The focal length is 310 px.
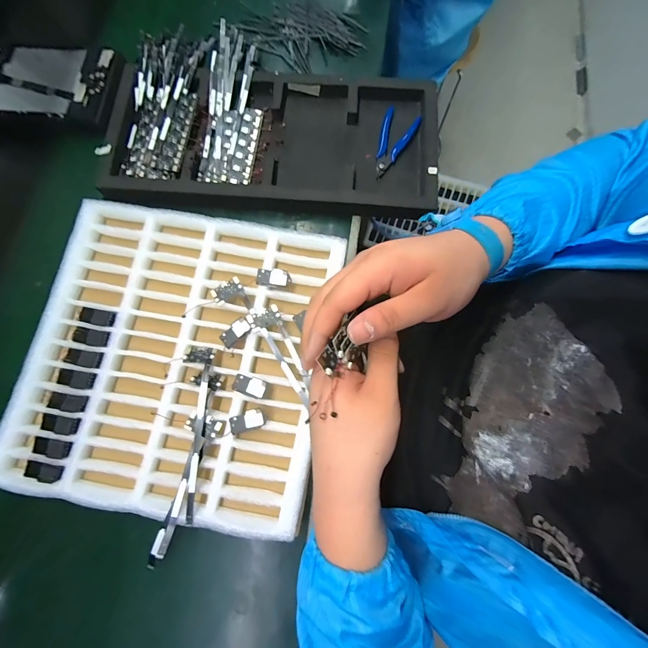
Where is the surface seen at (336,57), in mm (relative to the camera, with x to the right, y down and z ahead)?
(21, -446, 513)

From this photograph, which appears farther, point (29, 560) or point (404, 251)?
point (29, 560)

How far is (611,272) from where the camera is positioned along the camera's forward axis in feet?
0.703

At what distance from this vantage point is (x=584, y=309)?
21.1 cm

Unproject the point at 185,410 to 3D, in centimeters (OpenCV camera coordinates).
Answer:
(-15.6, 9.7, 34.5)

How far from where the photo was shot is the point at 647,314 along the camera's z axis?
18.2 cm

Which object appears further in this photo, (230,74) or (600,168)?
(230,74)

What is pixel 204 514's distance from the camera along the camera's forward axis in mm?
315

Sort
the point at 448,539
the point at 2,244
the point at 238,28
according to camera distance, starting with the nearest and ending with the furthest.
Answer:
the point at 448,539 → the point at 238,28 → the point at 2,244

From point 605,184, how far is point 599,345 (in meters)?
0.174

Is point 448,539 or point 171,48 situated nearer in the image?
point 448,539

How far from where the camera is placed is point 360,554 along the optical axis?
8.37 inches

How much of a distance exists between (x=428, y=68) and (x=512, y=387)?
93.9 cm

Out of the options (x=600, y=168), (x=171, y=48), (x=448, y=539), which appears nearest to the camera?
(x=448, y=539)

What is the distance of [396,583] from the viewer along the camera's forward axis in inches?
8.78

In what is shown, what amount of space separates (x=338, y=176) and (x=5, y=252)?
25.21 inches

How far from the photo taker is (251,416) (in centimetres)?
33.4

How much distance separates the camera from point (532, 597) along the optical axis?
160 millimetres

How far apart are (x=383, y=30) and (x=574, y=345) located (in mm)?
644

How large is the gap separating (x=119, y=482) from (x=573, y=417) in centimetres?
43.4

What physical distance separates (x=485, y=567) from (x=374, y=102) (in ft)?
1.906

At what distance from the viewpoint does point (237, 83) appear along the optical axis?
1.552 ft

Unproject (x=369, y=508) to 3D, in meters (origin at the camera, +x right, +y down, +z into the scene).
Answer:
(0.032, 0.130, 0.216)
